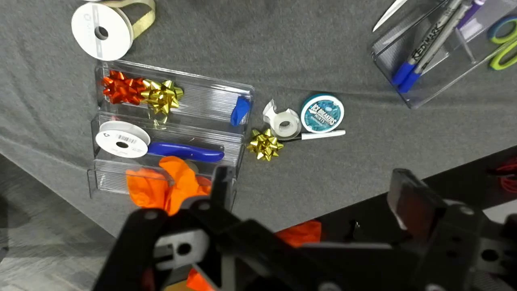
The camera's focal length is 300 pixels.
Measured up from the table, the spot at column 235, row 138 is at 19 mm.
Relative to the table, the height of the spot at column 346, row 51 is 0 mm.
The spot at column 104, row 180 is 49 mm above the table.
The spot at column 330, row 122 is 18 mm above the table.
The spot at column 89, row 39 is 19 mm above the table.
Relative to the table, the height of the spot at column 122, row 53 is 20 mm.
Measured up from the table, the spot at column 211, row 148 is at 27 mm.
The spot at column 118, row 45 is 19 mm above the table.
